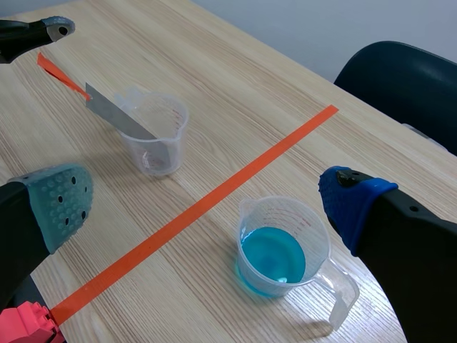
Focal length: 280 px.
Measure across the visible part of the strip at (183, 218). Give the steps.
Physical size ≈ 53.2 cm
Opposite edges: (53, 318), (331, 105)
Size in the image = √((331 − 53)² + (318 − 105)²) = 350 px
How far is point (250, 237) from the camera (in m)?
0.34
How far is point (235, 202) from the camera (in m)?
0.39
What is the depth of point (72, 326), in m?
0.28
